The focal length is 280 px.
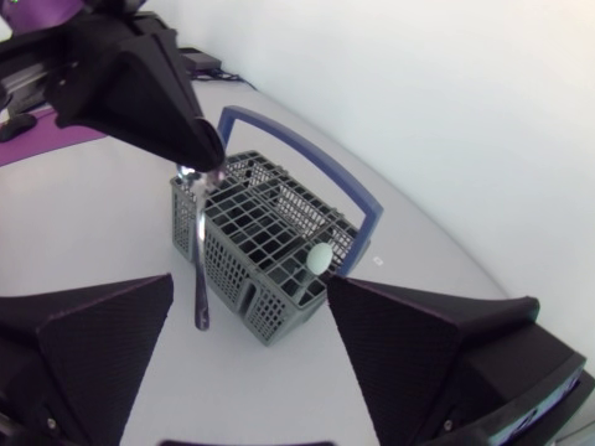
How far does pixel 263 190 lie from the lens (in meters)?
0.359

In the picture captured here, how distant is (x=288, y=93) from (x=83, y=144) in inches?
24.66

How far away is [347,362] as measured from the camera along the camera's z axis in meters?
0.348

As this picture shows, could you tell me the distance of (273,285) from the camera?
25.9cm

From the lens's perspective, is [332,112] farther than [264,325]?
Yes

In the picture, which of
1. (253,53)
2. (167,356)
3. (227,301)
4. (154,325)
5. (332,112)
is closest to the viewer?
(154,325)

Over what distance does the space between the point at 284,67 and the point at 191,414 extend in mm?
913

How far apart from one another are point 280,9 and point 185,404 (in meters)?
1.002

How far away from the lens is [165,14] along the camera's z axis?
1.123 meters

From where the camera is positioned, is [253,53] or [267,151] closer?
[267,151]

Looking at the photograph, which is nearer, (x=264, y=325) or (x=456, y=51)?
(x=264, y=325)

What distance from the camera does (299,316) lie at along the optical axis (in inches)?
11.01

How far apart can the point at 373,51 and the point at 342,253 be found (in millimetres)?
568

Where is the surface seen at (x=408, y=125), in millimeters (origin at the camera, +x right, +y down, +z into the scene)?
(283, -235, 635)

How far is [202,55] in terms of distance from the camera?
93.7cm

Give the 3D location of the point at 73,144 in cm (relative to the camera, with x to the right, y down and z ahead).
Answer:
(-48.1, -17.0, 45.4)

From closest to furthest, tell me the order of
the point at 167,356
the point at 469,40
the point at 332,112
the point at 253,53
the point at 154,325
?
the point at 154,325 < the point at 167,356 < the point at 469,40 < the point at 332,112 < the point at 253,53

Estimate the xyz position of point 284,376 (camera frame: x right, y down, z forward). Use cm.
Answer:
(-1.0, 18.8, 31.1)

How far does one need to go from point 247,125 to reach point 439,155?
1.632 ft

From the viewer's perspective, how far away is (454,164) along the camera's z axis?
58.9 cm

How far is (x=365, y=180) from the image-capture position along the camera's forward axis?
687 mm

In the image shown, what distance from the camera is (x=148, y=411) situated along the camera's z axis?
224mm

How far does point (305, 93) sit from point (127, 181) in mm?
587
